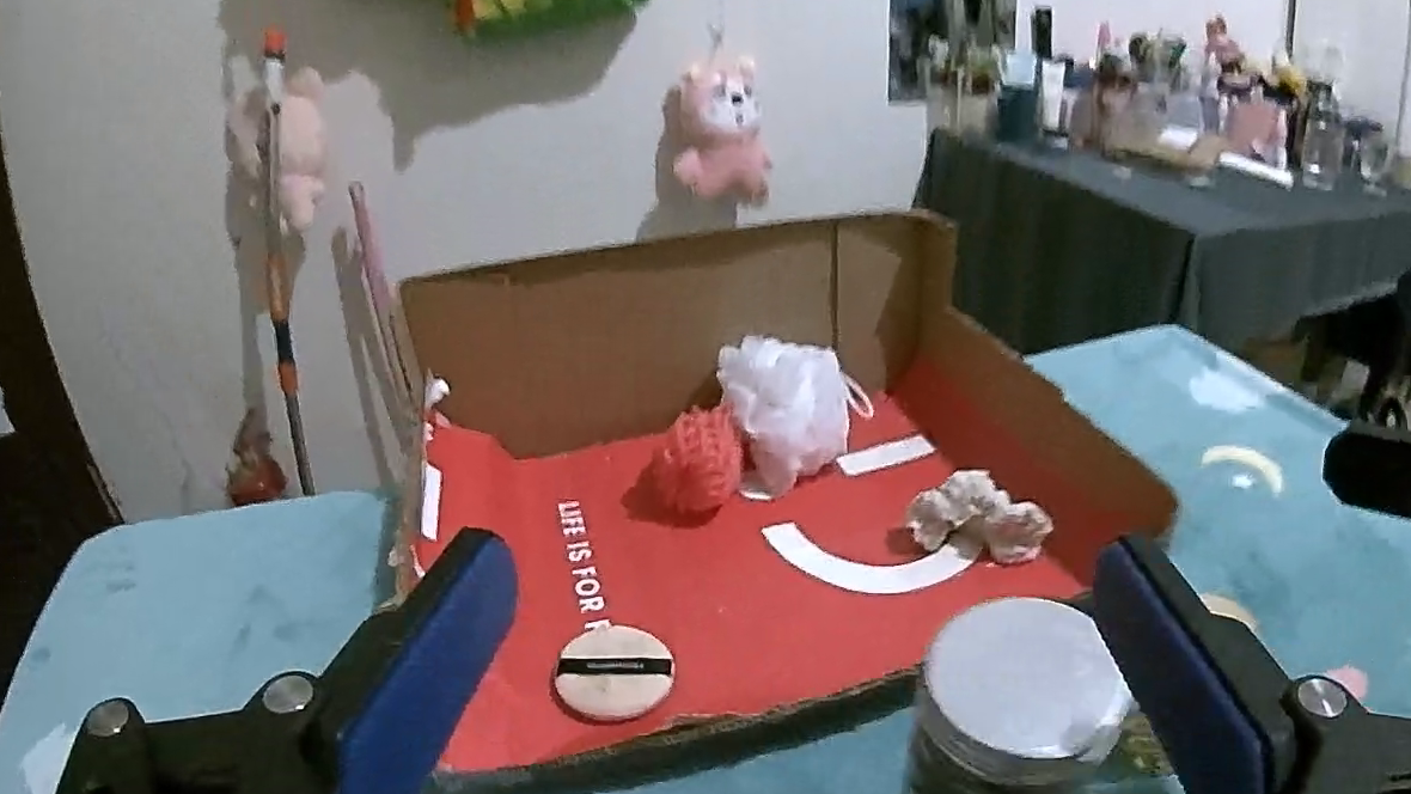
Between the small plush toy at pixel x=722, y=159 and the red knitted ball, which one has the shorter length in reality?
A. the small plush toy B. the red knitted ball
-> B
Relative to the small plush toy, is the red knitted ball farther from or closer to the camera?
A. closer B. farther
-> A
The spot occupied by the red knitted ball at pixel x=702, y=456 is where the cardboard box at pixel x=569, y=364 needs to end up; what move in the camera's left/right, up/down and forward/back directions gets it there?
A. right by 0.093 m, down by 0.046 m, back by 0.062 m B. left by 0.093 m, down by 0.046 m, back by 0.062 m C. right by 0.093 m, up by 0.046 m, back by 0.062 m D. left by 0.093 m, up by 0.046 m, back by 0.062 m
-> A
